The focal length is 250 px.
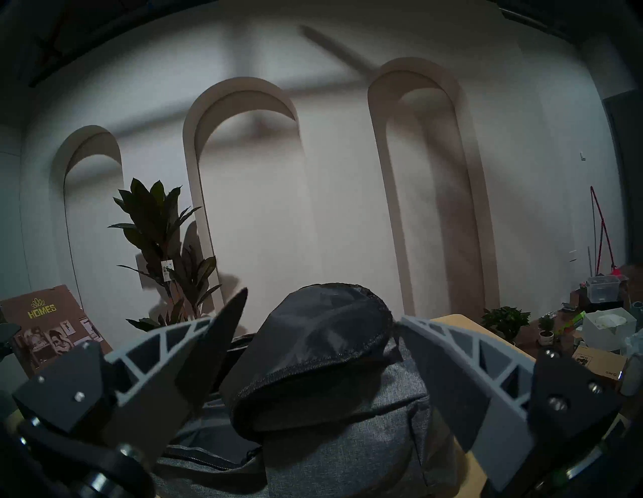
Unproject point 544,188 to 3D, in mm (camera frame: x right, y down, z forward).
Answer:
(1844, -497, 1691)

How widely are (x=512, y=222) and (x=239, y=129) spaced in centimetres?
217.1

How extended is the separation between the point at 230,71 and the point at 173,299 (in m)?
1.599

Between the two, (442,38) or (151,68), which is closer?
(151,68)

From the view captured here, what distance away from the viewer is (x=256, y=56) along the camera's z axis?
1539mm

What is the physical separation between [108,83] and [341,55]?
1794mm

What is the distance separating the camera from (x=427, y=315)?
6.208ft

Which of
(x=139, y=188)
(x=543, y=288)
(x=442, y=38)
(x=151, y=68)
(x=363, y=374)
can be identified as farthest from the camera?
(x=543, y=288)

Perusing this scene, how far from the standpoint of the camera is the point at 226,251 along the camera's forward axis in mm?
1794

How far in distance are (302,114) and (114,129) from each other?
136.7cm

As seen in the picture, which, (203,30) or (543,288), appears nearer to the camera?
(203,30)

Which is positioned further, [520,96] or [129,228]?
[520,96]

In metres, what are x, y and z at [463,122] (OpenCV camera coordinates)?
(1.134, -0.986, 1.734)

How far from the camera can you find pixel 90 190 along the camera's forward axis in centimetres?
168.0

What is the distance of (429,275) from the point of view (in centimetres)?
187.6

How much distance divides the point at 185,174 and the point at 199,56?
884mm

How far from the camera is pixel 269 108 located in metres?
1.746

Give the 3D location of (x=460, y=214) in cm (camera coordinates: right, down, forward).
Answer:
(113.2, -27.0, 186.1)

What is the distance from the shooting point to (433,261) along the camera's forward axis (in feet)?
6.139

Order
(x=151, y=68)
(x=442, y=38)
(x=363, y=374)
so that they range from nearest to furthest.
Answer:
(x=363, y=374)
(x=151, y=68)
(x=442, y=38)

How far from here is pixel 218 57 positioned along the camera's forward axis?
152.4cm

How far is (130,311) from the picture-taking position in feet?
5.756

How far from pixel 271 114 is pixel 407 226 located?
4.351 feet
